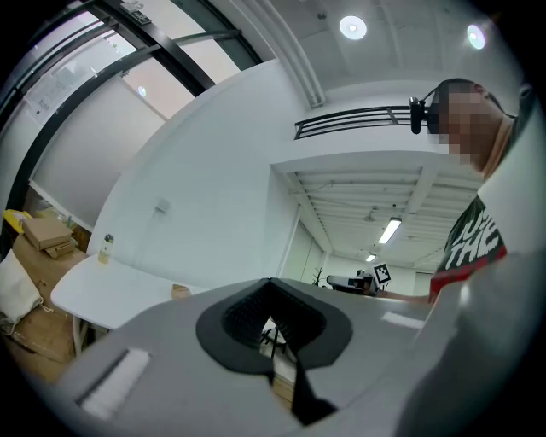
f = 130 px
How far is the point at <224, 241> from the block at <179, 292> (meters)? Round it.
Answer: Approximately 0.66 m.
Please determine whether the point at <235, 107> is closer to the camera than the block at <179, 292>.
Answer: No.
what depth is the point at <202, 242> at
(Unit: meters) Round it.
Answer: Approximately 1.05 m.
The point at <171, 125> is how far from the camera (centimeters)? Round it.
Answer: Approximately 70 cm.
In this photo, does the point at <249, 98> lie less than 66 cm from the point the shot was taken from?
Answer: No.
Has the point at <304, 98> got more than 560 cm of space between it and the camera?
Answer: No.
